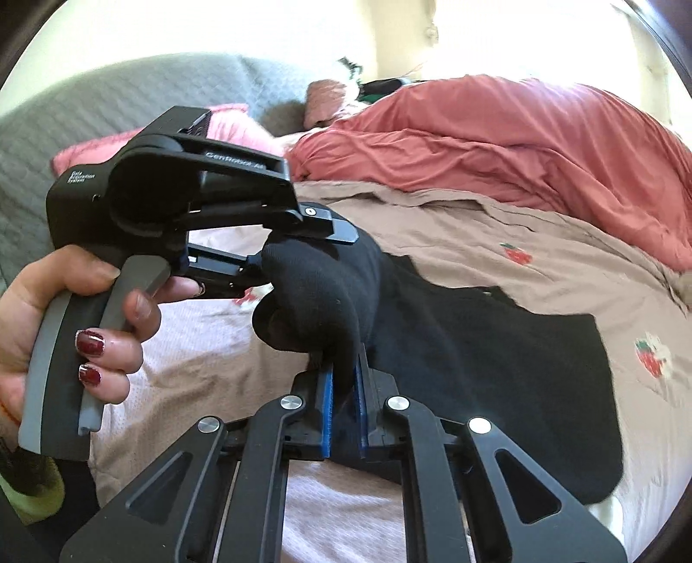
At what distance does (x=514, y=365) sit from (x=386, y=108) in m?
0.704

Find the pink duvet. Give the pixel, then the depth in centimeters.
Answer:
(519, 130), 42.1 centimeters

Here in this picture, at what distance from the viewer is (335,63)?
1.339m

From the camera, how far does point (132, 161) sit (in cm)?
7.3

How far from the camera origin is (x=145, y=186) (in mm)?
84

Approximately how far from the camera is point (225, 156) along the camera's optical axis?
9.4 cm

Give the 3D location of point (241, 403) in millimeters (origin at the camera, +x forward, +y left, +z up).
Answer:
(206, 90, -105)

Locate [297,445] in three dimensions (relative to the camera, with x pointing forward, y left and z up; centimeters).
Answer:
(6.6, 1.3, -4.7)

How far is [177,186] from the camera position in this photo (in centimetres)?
9.2

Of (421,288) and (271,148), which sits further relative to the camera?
(271,148)

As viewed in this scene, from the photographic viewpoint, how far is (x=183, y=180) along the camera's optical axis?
0.297ft

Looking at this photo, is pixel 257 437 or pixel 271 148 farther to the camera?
pixel 271 148

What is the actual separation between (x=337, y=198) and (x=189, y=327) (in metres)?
0.397

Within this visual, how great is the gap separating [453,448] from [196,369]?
9.99 inches

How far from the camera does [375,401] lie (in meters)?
0.085

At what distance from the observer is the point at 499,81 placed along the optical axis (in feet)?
1.327

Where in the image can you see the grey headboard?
(87, 113)

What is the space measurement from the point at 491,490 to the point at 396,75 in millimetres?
2992

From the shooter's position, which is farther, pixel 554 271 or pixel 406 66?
pixel 406 66
